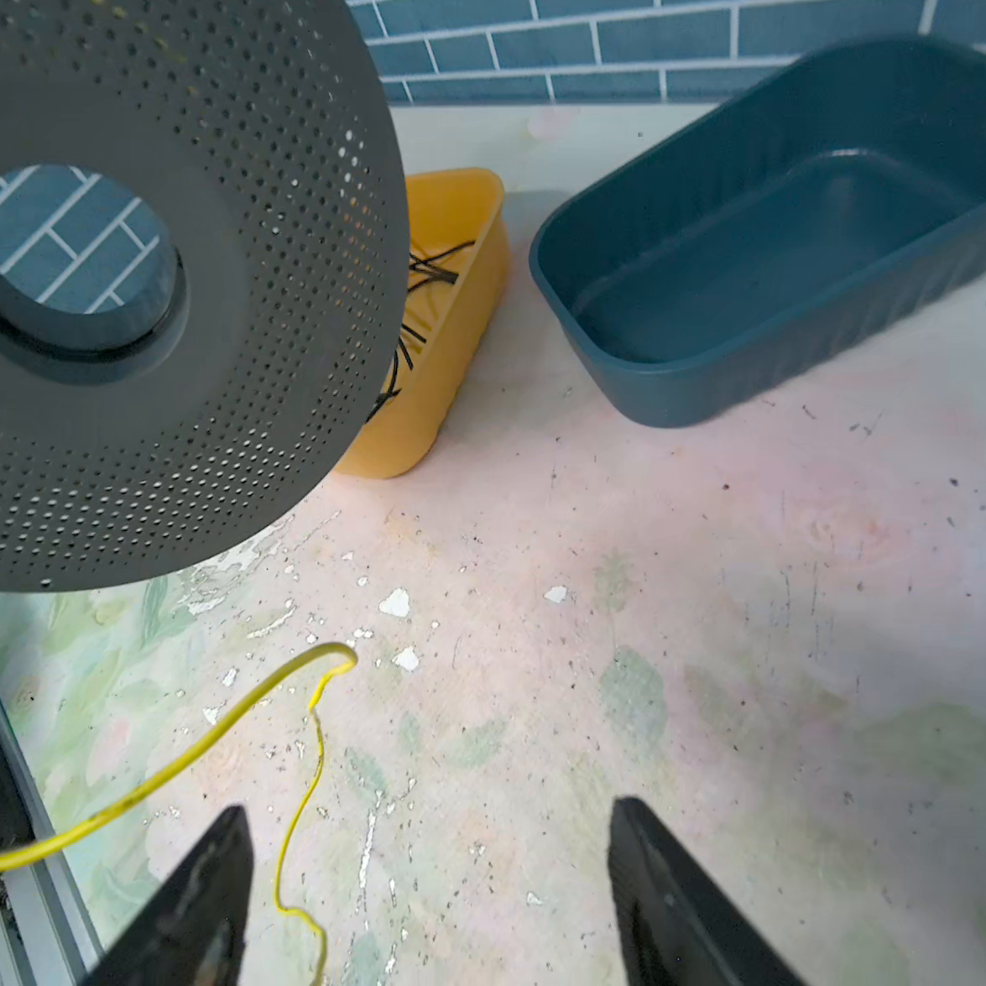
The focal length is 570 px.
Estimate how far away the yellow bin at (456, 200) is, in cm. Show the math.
True size ~ 23.6 cm
Edge pixels: (396, 474), (471, 168)
Apparent size = sqrt((471 - 396)**2 + (474 - 168)**2) = 315 px
Distance = focal length * true size / apparent size = 570 * 23.6 / 315 = 42.7 cm
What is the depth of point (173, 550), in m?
0.209
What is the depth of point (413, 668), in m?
0.332
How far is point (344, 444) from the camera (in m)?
0.219
